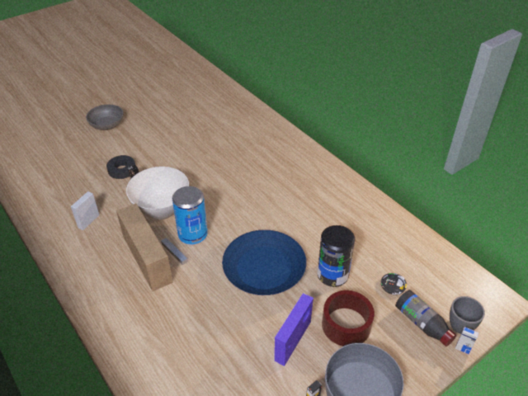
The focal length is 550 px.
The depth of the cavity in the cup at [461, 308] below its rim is 51 mm.
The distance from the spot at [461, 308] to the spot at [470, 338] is 87 mm.
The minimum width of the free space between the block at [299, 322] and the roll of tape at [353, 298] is 21 mm.
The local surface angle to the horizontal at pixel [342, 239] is 0°.
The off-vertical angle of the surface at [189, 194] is 90°.
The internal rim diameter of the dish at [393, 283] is 47 mm.
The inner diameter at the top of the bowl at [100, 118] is 94 mm.
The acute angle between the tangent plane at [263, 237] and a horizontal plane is 35°.
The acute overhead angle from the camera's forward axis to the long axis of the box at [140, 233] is 30°.
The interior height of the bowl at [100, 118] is 28 mm.
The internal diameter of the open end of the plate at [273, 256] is 172 mm.
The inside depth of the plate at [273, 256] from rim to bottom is 21 mm.
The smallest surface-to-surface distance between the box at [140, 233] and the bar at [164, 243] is 21 mm.
